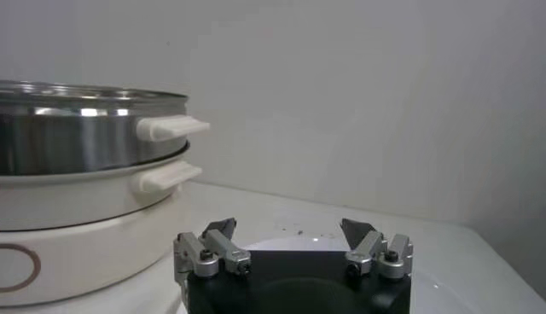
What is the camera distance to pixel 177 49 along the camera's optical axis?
2.112 ft

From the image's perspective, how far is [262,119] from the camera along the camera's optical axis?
0.627 metres

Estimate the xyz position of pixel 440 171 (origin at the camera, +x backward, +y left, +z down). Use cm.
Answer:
(-56.0, -33.2, 2.8)

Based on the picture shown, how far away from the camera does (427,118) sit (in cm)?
54.4

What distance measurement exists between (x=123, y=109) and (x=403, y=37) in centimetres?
49.5

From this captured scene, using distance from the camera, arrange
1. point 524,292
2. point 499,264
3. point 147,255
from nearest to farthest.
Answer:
point 147,255, point 524,292, point 499,264

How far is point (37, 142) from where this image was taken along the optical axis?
251 millimetres

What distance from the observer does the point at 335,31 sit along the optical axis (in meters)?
0.550

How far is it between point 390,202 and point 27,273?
0.591 meters

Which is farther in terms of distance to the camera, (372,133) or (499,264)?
(372,133)

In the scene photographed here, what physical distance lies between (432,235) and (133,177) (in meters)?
0.525

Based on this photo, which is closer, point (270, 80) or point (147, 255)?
point (147, 255)

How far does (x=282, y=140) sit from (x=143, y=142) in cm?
35.4

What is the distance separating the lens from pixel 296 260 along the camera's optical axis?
15.8cm

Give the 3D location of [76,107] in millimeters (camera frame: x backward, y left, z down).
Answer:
(-261, 188, -47)

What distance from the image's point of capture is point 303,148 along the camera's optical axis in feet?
2.030

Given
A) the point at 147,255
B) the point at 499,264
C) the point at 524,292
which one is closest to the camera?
the point at 147,255

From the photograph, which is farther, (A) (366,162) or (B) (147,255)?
(A) (366,162)

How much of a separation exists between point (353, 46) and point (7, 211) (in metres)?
0.564

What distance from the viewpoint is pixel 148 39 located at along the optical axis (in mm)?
656

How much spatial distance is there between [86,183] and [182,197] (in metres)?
0.163

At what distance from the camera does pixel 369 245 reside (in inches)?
6.55

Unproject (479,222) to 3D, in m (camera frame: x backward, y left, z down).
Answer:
(-0.565, -0.416, 0.131)
